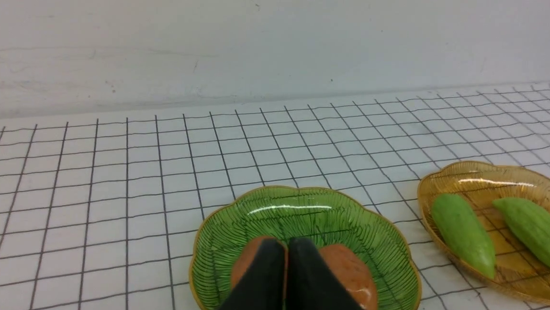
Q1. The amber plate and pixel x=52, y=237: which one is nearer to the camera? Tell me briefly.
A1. Of the amber plate and pixel x=52, y=237, the lower depth value goes to pixel x=52, y=237.

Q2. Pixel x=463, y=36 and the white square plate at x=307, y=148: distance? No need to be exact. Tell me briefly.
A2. This image doesn't seem to have a white square plate in it.

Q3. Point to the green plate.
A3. x=305, y=212

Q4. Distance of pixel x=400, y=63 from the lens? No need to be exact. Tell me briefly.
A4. Looking through the camera, pixel x=400, y=63 is about 34 inches away.

